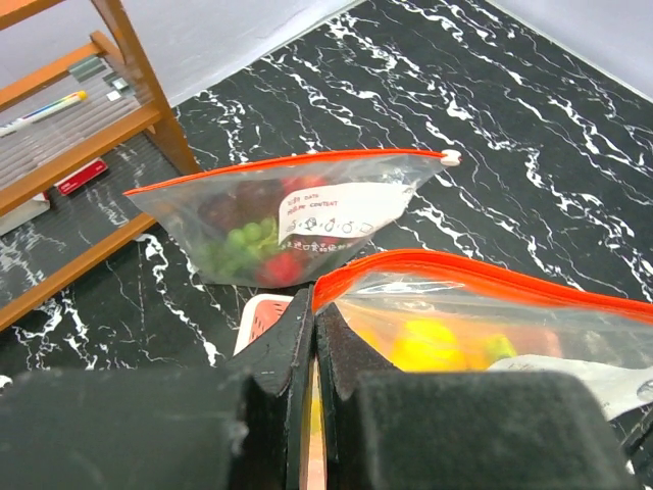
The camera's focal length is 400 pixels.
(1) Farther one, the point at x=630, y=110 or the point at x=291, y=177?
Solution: The point at x=630, y=110
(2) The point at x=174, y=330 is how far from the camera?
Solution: 18.2 inches
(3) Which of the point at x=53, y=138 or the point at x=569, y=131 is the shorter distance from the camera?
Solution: The point at x=53, y=138
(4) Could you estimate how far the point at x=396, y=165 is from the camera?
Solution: 13.3 inches
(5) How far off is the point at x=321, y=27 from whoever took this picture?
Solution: 27.0 inches
